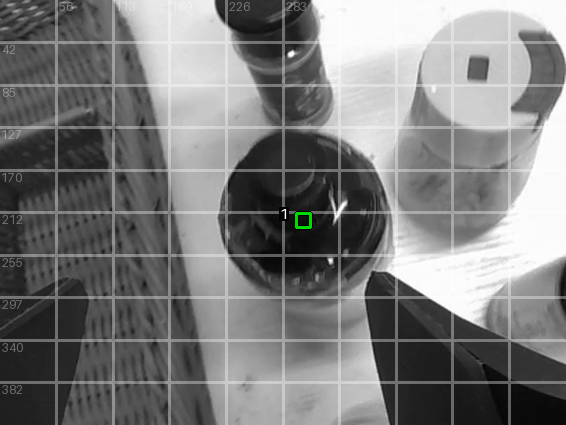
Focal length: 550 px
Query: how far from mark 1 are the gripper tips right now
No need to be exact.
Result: 35mm
